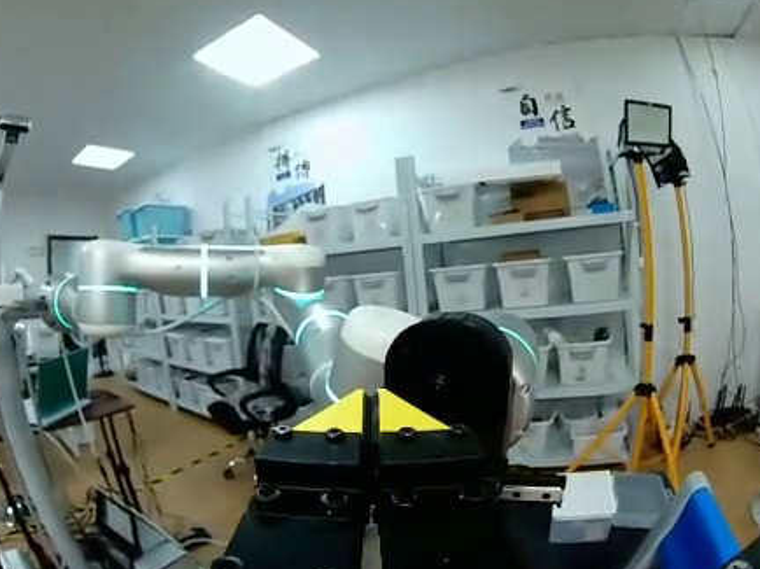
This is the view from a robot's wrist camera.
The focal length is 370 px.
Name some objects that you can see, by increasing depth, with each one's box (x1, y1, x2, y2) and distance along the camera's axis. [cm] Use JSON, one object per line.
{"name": "white plastic box", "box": [550, 471, 618, 543], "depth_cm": 39.7}
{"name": "yellow tripod", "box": [567, 152, 681, 490], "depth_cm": 127.7}
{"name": "white storage bin", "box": [571, 422, 629, 462], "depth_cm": 144.2}
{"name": "white storage bin", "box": [564, 250, 623, 303], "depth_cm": 151.6}
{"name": "white storage bin", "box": [557, 338, 611, 385], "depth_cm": 151.6}
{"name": "white storage bin", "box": [494, 257, 552, 308], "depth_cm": 167.9}
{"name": "black office chair", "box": [208, 324, 303, 478], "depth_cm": 174.4}
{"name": "cardboard box", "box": [510, 179, 571, 217], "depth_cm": 179.9}
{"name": "white storage bin", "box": [431, 264, 489, 312], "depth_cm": 182.0}
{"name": "white storage bin", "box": [420, 184, 475, 233], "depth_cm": 186.2}
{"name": "white storage bin", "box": [352, 271, 403, 308], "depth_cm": 201.6}
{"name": "white storage bin", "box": [348, 198, 401, 242], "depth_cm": 207.5}
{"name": "white storage bin", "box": [324, 277, 355, 313], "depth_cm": 215.0}
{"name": "white storage bin", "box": [299, 207, 347, 247], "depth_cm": 220.0}
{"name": "white storage bin", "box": [201, 333, 236, 373], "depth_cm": 265.8}
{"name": "blue storage bin", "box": [133, 203, 191, 242], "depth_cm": 327.7}

